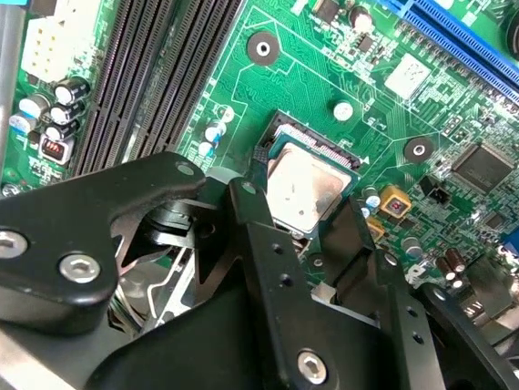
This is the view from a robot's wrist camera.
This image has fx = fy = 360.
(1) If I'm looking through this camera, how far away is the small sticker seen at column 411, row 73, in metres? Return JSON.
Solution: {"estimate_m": 0.133}
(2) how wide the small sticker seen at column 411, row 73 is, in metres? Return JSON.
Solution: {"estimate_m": 0.011}
